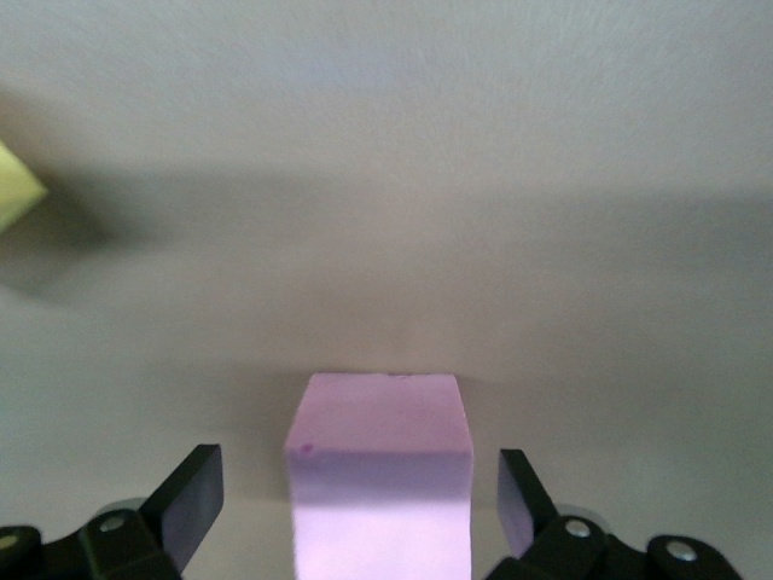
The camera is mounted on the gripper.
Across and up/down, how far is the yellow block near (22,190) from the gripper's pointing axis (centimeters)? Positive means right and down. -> -12.5, -10.0
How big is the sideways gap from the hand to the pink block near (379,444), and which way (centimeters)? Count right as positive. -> 0.7
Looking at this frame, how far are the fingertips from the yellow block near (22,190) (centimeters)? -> 16.1
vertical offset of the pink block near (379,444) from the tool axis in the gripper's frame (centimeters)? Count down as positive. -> -1.4
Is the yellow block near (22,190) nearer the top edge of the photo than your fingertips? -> yes
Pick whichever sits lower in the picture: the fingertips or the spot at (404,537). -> the spot at (404,537)
